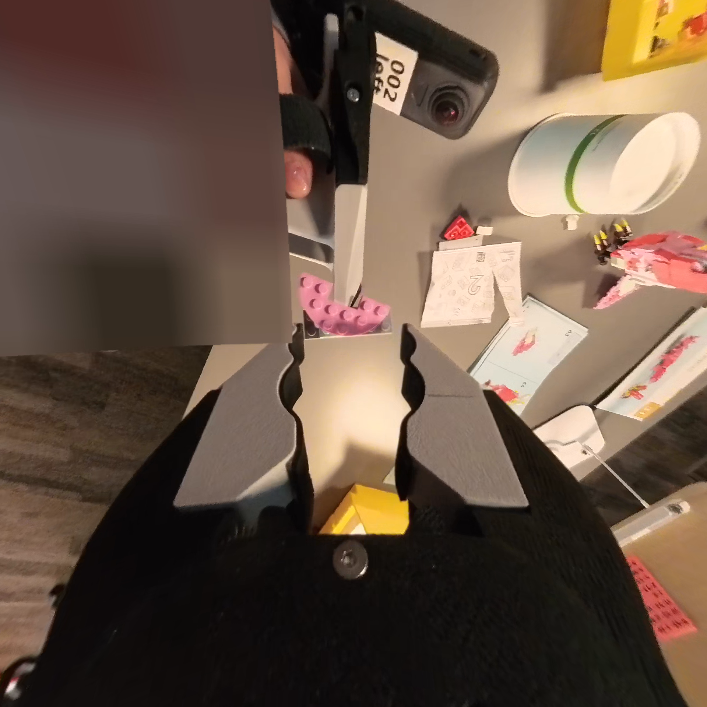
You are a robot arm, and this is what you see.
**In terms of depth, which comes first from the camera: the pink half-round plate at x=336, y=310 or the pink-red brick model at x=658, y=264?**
the pink half-round plate

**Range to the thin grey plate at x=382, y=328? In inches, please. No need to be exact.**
6 in or so.

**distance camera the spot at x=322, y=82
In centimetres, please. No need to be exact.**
15 cm or so.

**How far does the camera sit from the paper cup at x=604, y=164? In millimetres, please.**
It's about 218 mm away.

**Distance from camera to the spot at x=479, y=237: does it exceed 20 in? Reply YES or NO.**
NO.

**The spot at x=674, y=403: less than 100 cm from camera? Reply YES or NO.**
YES.

